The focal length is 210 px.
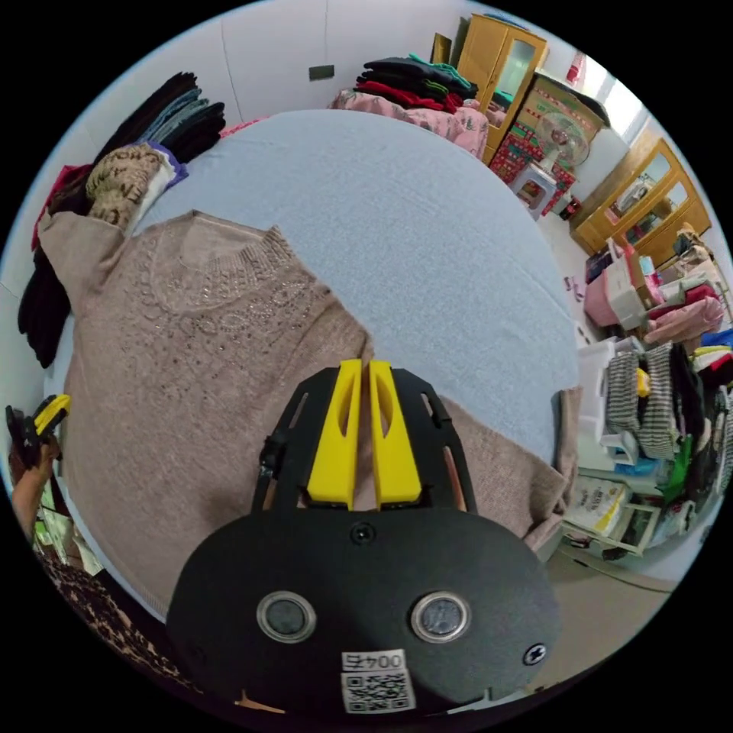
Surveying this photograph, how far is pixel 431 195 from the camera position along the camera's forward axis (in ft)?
0.680

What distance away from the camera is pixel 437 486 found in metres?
0.060

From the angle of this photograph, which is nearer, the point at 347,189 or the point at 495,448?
the point at 495,448

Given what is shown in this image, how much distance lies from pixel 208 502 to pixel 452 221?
0.377 meters

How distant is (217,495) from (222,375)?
101 mm

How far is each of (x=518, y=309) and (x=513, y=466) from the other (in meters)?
0.153

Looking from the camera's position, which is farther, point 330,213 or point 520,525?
point 330,213

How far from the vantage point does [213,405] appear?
0.477 ft

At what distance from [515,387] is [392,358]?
4.63 inches

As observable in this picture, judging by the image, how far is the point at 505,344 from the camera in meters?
0.174

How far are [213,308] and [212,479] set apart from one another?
0.148 meters

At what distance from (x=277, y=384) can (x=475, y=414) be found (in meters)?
0.158

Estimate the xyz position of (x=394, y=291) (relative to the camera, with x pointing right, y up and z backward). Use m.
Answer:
(0.023, 0.072, -0.177)

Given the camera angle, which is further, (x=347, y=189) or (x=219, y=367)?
(x=347, y=189)

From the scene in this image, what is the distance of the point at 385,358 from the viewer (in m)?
0.164

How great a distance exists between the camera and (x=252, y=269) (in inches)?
6.57

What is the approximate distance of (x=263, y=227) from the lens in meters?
0.184

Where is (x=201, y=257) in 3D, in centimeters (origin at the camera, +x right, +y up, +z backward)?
(-18.2, 12.6, -16.9)

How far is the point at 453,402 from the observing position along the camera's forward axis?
0.527ft

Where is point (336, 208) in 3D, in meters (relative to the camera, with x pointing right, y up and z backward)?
(-0.035, 0.182, -0.193)

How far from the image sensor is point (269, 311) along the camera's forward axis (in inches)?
6.29
